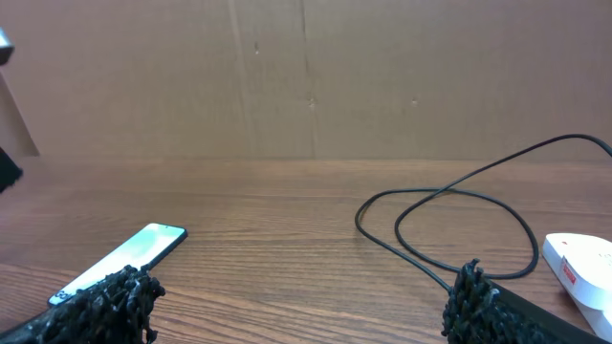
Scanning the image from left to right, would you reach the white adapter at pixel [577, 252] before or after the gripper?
after
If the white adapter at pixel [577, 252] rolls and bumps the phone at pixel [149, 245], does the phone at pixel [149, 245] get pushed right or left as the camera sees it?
left
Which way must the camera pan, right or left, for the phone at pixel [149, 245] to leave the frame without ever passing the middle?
right
